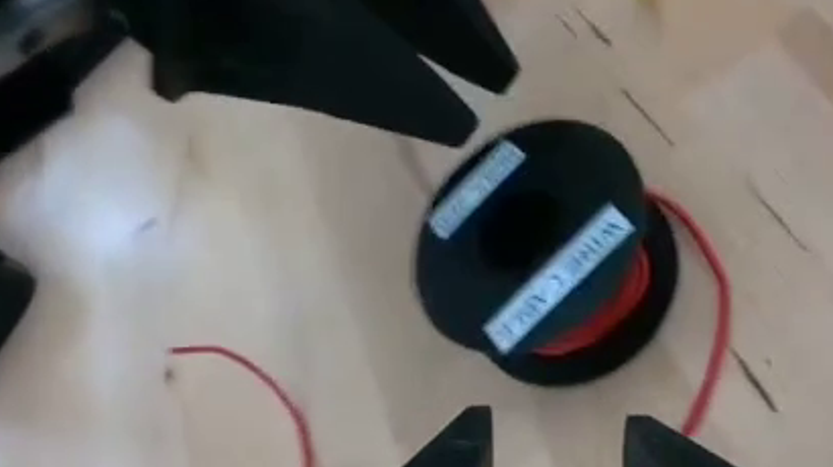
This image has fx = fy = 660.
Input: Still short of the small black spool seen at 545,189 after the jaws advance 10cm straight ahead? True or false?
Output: false
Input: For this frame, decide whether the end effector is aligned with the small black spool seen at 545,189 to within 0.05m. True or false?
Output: true
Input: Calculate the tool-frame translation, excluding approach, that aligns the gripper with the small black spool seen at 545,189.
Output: right 0.1cm, up 2.9cm
